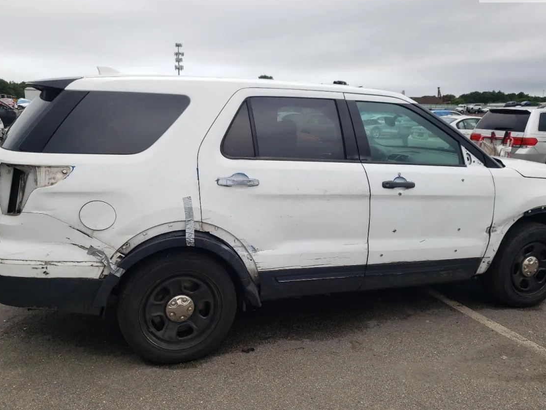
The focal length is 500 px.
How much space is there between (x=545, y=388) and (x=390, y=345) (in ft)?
3.34

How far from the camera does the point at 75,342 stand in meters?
3.59

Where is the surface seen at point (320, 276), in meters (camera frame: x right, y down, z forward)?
(0.34, 0.51, 3.56)

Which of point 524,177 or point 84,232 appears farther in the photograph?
point 524,177

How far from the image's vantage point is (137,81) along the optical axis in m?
3.24

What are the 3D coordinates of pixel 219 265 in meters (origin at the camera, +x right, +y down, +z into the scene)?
(-0.35, 0.40, 3.30)

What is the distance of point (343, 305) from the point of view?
438 cm

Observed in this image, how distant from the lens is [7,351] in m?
3.43

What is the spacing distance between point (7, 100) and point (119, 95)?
40.6 metres

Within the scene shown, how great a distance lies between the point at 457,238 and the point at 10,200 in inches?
125

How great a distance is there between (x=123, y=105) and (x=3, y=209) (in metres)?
0.95

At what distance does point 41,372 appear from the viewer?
10.4 feet

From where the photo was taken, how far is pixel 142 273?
10.3 feet

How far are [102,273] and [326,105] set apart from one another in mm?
1941

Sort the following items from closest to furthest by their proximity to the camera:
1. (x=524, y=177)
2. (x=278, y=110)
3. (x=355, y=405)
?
(x=355, y=405), (x=278, y=110), (x=524, y=177)

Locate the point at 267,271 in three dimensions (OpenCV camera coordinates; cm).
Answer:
(-4, 46, 341)

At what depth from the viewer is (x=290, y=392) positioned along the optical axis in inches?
119

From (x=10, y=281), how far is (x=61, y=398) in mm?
761

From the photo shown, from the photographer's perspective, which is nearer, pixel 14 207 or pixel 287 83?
pixel 14 207

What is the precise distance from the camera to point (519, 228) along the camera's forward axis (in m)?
4.25

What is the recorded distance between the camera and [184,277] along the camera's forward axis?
3.23 metres

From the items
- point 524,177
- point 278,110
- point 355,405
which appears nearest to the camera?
point 355,405
